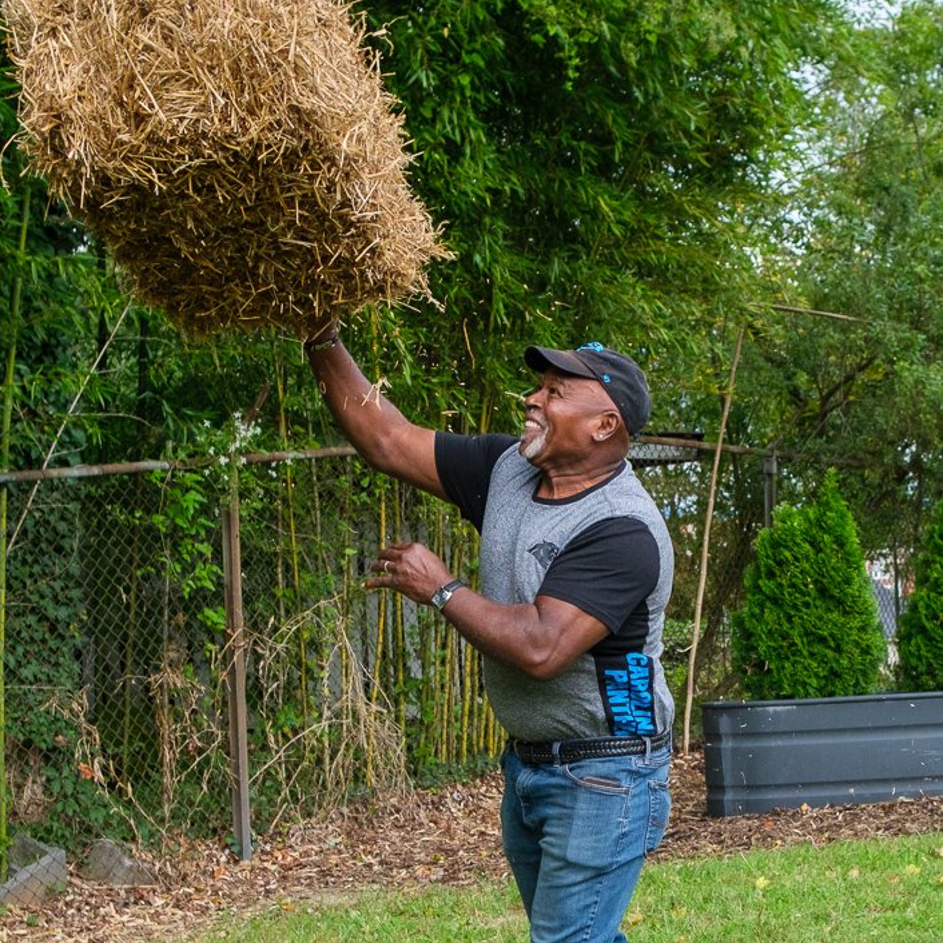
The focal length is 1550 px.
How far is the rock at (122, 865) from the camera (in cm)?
728.9
